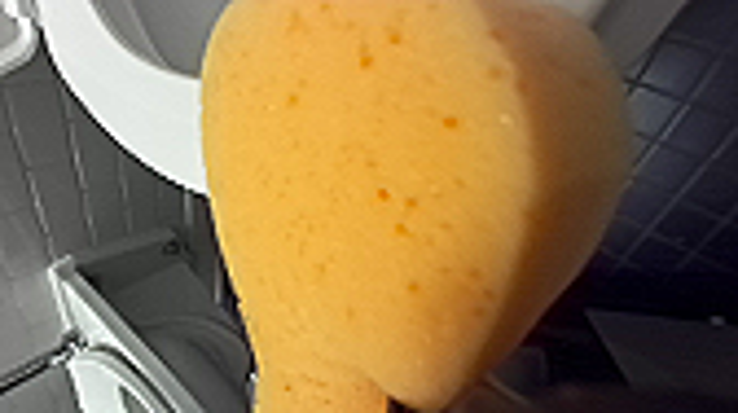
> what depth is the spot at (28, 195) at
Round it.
Close to 71 centimeters.
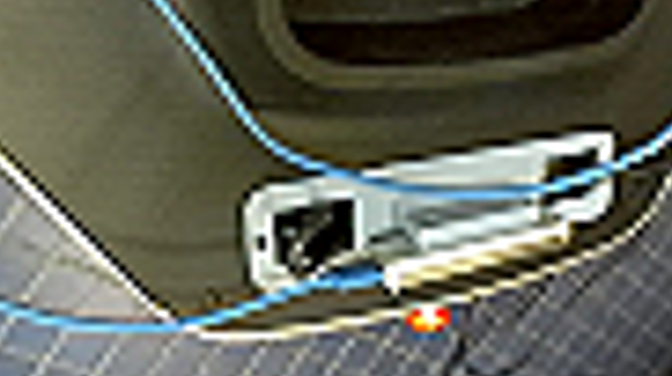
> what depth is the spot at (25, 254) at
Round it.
Close to 62 centimeters.
